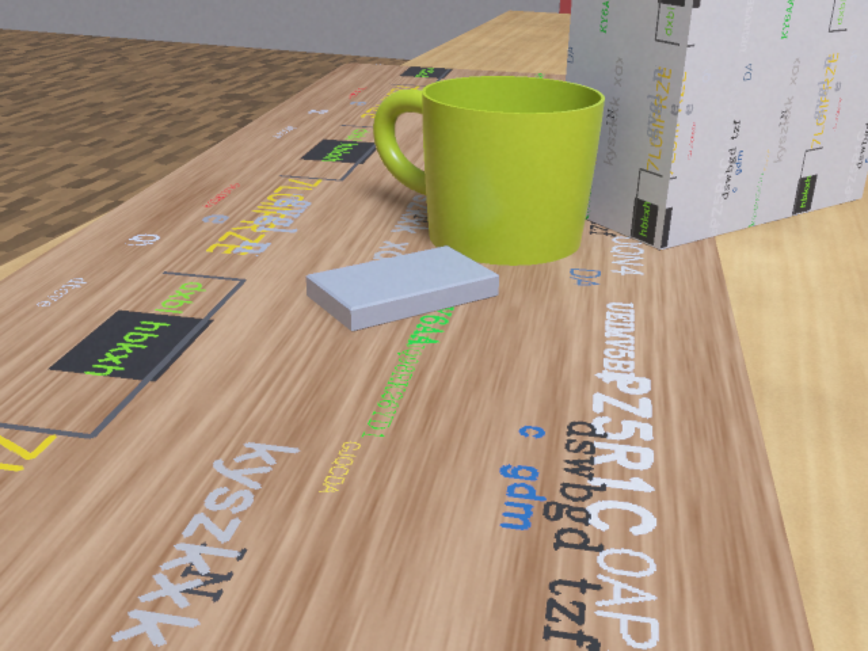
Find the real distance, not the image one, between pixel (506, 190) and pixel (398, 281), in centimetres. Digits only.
6

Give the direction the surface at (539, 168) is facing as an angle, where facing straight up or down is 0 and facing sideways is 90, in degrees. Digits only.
86

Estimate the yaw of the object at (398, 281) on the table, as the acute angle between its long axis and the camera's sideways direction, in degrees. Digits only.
33

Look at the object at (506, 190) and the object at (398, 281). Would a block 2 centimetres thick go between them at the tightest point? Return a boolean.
False

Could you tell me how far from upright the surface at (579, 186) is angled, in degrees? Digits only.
5

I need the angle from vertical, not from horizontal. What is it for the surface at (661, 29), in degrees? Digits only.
0

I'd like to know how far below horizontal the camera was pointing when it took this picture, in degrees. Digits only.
25

